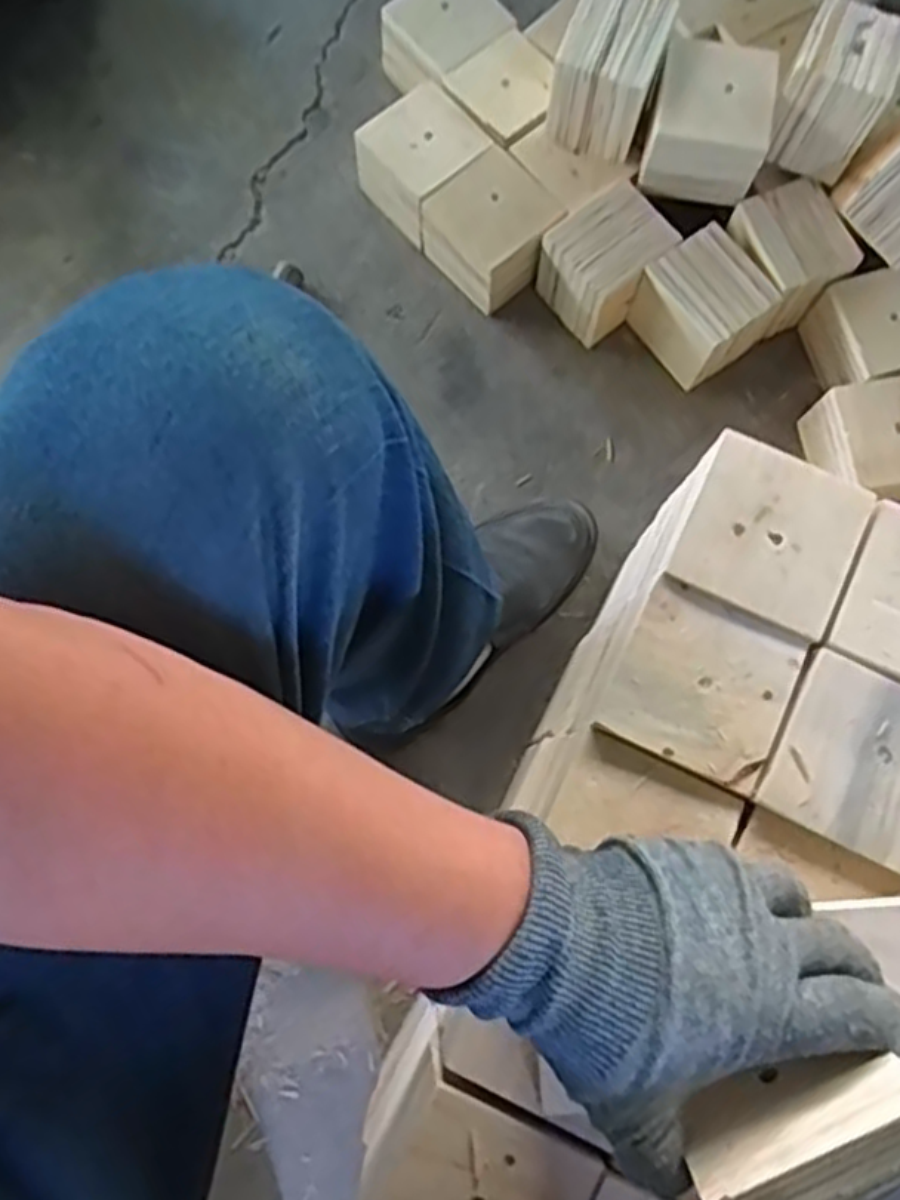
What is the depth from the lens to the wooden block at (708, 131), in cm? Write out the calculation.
Edge pixels: (722, 42), (694, 202)
Physical size across the line of sight ≈ 14.1 cm
Size in pixels = sqrt((722 - 694)^2 + (202 - 42)^2) = 162 px
Focal length ≈ 920 px
Distance = focal length * physical size / size in pixels = 920 * 14.1 / 162 = 80.1 cm
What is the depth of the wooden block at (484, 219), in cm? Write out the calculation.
Edge pixels: (443, 274), (537, 181)
Physical size across the line of sight ≈ 12.3 cm
Size in pixels = sqrt((537 - 443)^2 + (274 - 181)^2) = 132 px
Distance = focal length * physical size / size in pixels = 920 * 12.3 / 132 = 85.7 cm
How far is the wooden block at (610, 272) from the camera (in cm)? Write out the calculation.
Edge pixels: (551, 310), (656, 210)
Physical size across the line of sight ≈ 13.2 cm
Size in pixels = sqrt((656 - 551)^2 + (310 - 210)^2) = 145 px
Distance = focal length * physical size / size in pixels = 920 * 13.2 / 145 = 83.8 cm
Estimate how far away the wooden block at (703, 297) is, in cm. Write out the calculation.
Edge pixels: (647, 348), (753, 261)
Physical size across the line of sight ≈ 12.3 cm
Size in pixels = sqrt((753 - 647)^2 + (348 - 261)^2) = 137 px
Distance = focal length * physical size / size in pixels = 920 * 12.3 / 137 = 82.6 cm
